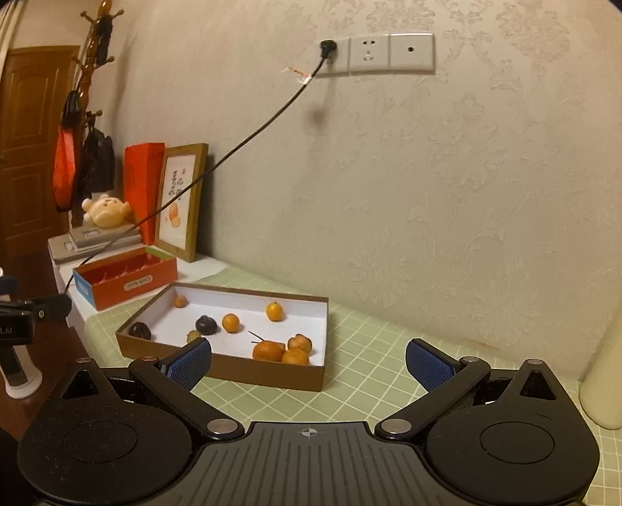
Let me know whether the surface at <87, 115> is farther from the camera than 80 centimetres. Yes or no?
yes
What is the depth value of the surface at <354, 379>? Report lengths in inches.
around 16.0 inches
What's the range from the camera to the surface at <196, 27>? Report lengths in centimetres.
around 76.5 centimetres
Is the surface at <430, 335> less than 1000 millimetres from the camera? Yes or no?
yes
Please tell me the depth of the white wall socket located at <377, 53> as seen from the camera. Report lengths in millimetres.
around 478 millimetres
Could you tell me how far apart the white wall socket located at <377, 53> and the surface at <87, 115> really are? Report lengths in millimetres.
around 1414 millimetres
